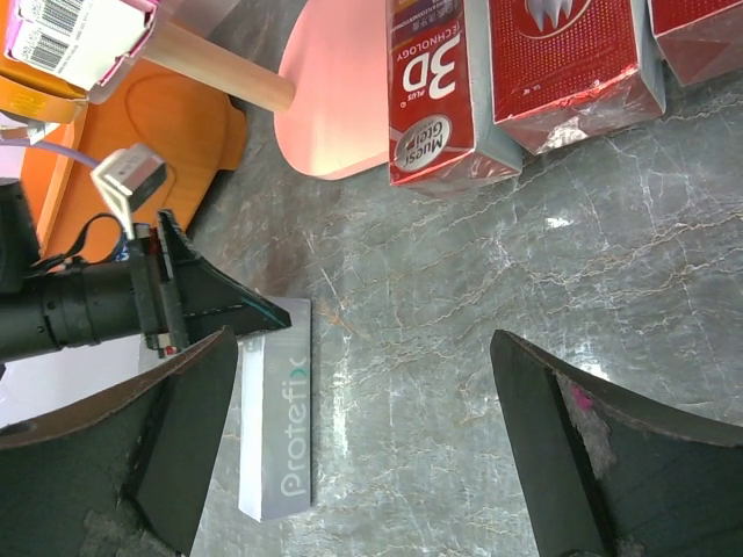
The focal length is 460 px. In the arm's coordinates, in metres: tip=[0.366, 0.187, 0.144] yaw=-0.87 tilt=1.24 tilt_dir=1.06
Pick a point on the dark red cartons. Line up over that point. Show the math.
Dark red cartons: pixel (435, 93)
Spot straight below the gripper: (544, 356)
Offset right in the picture: about -0.008 m
Offset up in the picture: about 0.124 m
Picture right, in the arm's axes = (cos(yaw), sin(yaw)) = (cos(-0.87), sin(-0.87)) = (0.645, -0.764)
Picture up, in the arm's axes = (-sin(yaw), cos(yaw)) = (0.764, 0.645)
Move = offset right * picture right + offset up * picture up = -0.008 * (0.645, -0.764) + 0.124 * (0.764, 0.645) = (0.090, 0.086) m
Goal = tip + move = (0.366, 0.187) + (0.090, 0.086) = (0.456, 0.273) m
Length of the move = sqrt(0.090^2 + 0.086^2) = 0.124 m
Lined up to begin with (within 0.02 m)? 0.124 >= 0.02, so no
